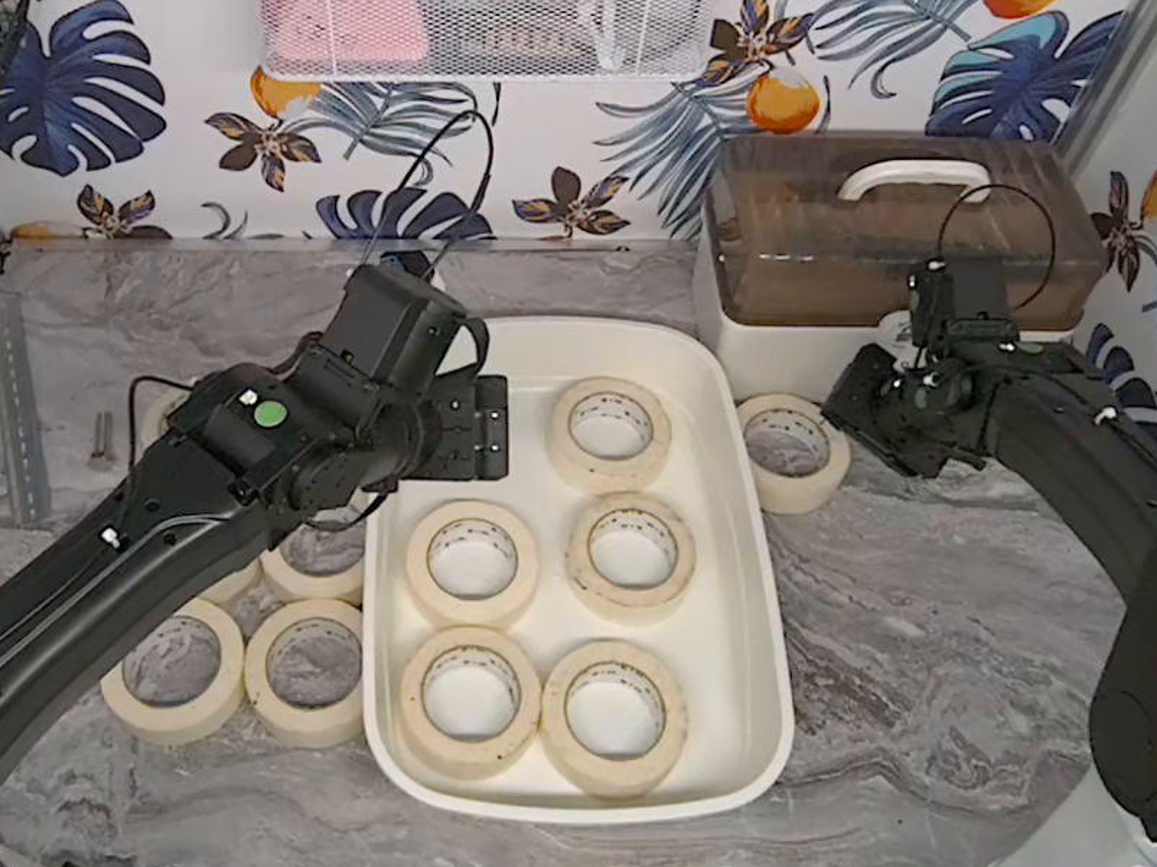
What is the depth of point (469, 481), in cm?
67.8
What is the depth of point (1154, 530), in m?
0.52
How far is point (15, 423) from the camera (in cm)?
108.0
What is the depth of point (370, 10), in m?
0.89
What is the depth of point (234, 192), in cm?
121.2
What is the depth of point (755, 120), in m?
1.13
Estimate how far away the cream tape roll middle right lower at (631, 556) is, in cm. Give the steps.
Edge pixels: (586, 511), (676, 602)
True size: about 11.1 cm
Apparent size = sqrt((676 - 586)^2 + (602 - 511)^2) = 128 px
Focal length: about 1080 px
Depth = focal length * true size / apparent size = 1080 * 11.1 / 128 = 93.7 cm
